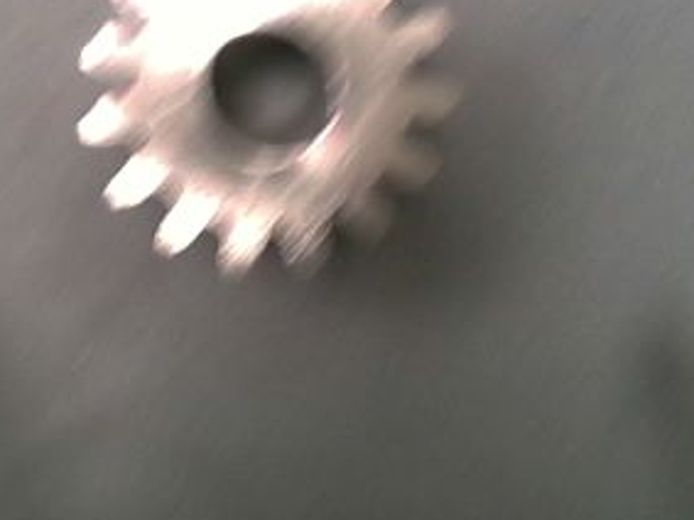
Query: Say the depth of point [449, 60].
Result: 12.7cm
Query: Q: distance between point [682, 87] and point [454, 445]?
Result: 5.9cm
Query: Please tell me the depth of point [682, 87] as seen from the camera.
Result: 13.3cm
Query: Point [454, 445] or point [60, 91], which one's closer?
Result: Point [60, 91]
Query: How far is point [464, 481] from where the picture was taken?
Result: 14.3cm
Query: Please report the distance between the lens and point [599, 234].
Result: 13.7cm
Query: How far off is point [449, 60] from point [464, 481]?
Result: 6.0cm
